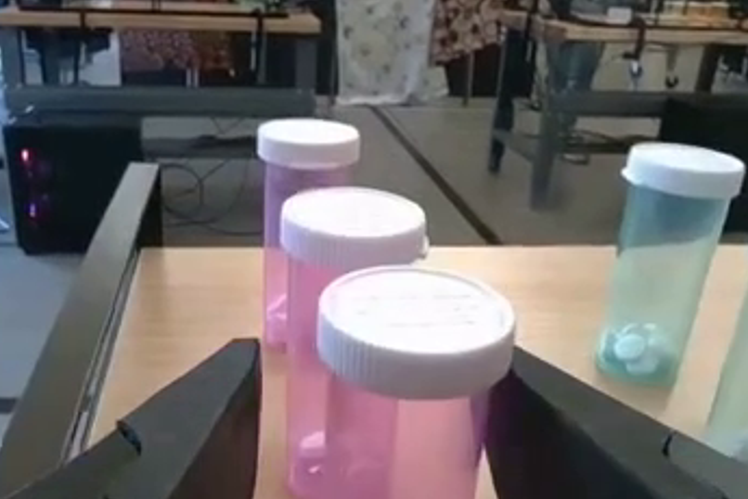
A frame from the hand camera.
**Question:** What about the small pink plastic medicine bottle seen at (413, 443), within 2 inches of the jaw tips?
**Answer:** yes

